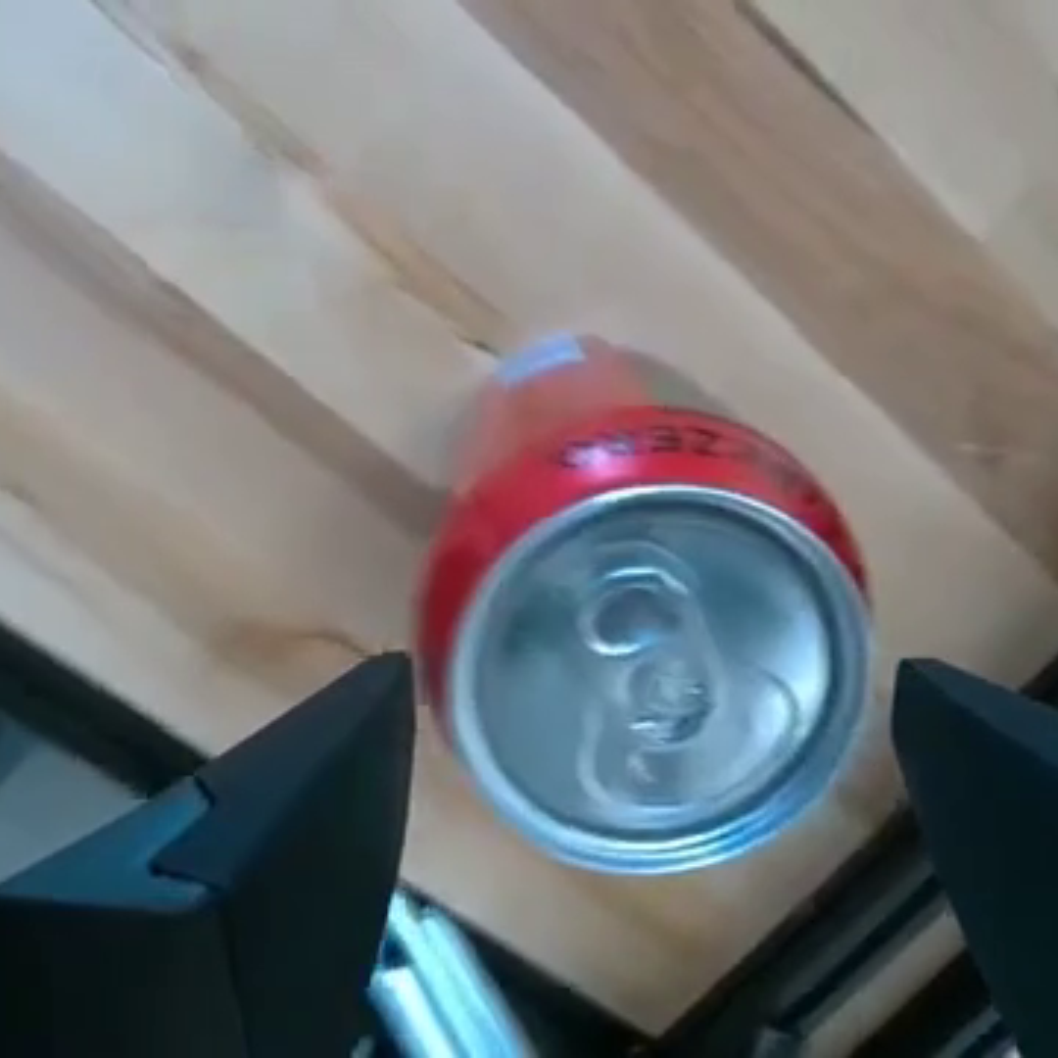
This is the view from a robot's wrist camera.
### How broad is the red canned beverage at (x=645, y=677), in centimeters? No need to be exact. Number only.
6

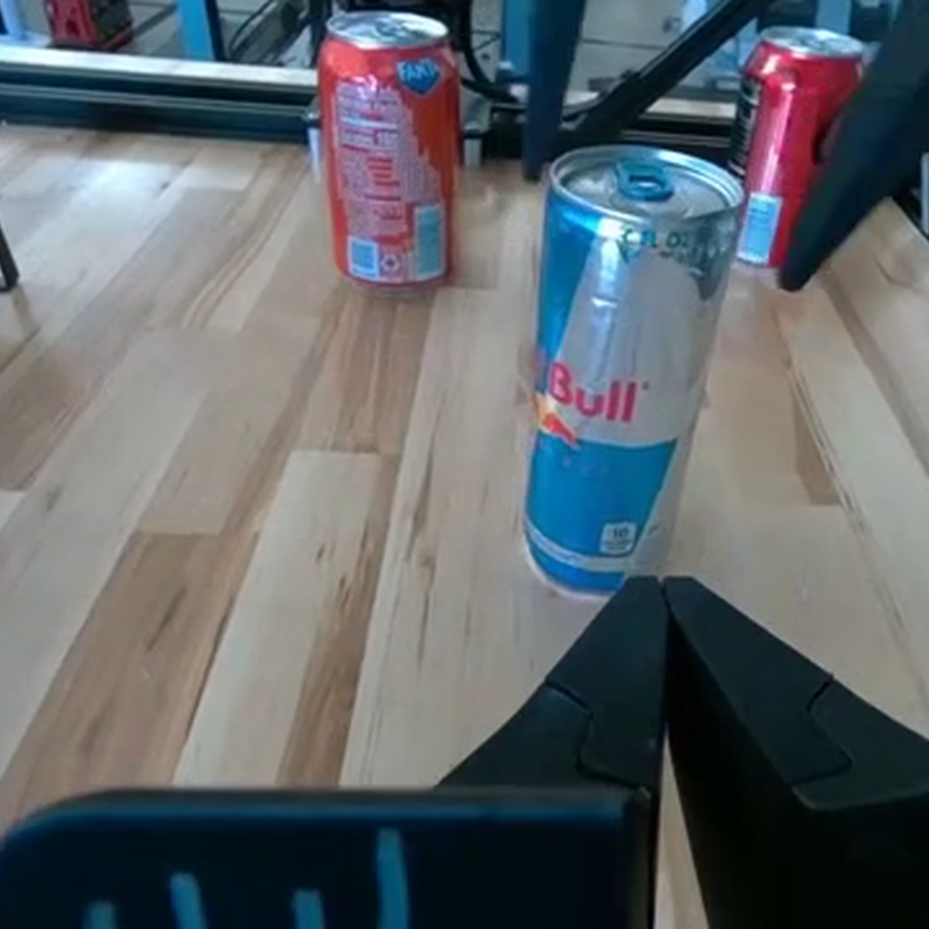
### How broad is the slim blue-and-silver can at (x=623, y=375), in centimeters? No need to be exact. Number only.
5

